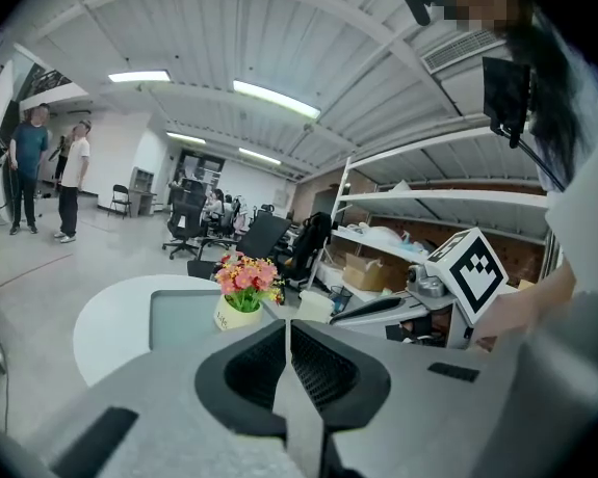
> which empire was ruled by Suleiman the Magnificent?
the Ottoman Empire
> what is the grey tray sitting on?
The grey tray is on a round white table.
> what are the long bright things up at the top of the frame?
ceiling lights
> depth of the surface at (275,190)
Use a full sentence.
The distance between the lens and the surface at (275,190) is 4.90 meters.
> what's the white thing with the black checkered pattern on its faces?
a fiducial marker cube
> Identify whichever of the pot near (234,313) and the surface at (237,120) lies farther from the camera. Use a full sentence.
From the camera's viewpoint, the farther of the pot near (234,313) and the surface at (237,120) is the surface at (237,120).
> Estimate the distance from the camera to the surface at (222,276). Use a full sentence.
Seen from the camera, the surface at (222,276) lies at a depth of 0.29 meters.
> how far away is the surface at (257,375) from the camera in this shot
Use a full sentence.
The surface at (257,375) lies at roughly 0.07 meters from the camera.
